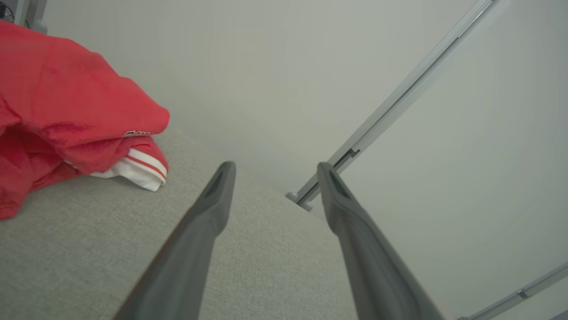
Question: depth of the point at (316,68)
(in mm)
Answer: That's 615 millimeters.

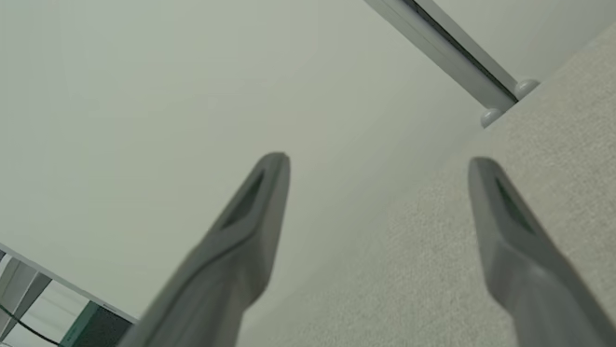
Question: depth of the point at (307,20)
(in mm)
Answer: That's 661 millimeters.

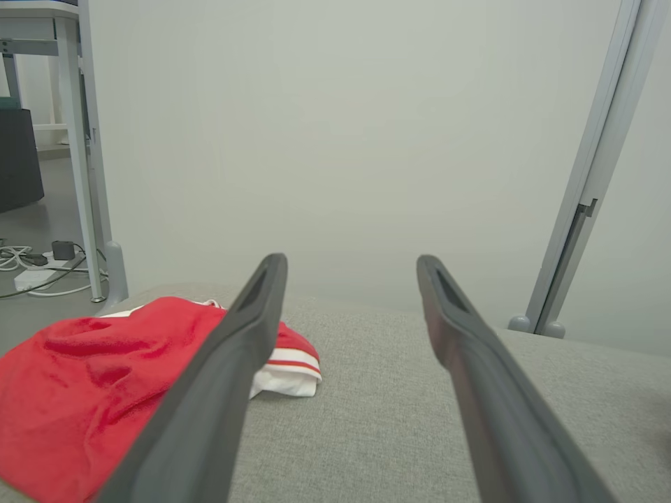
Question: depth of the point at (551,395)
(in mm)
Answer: That's 303 millimeters.

